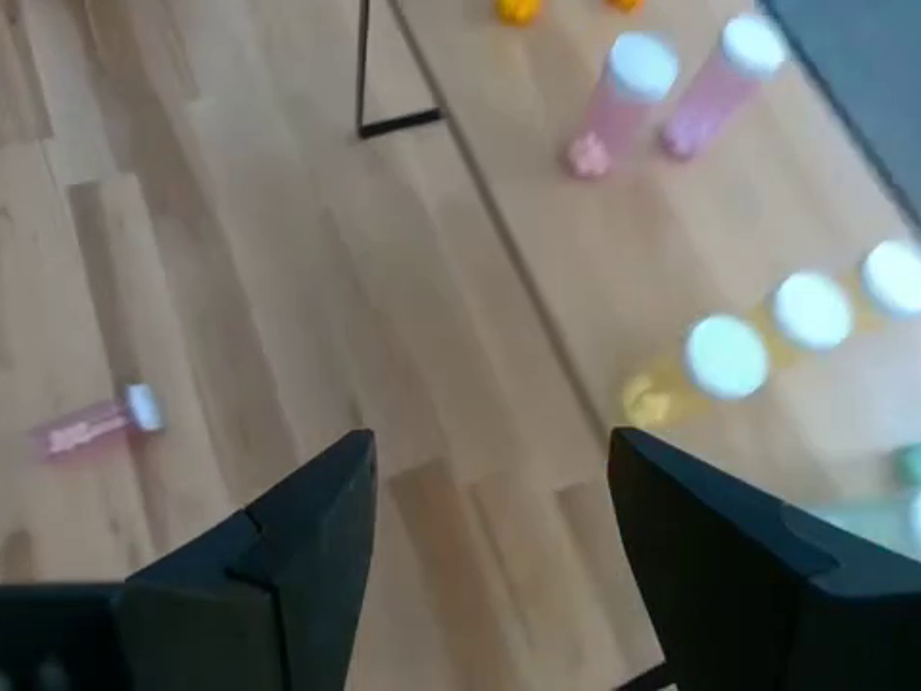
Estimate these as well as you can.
[request] what's the x/y/z offset of the pink bottle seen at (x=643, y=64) from the fingertips in centimetres? camera axes: x right, y down, z forward
[reply] [6.5, -12.5, 12.4]
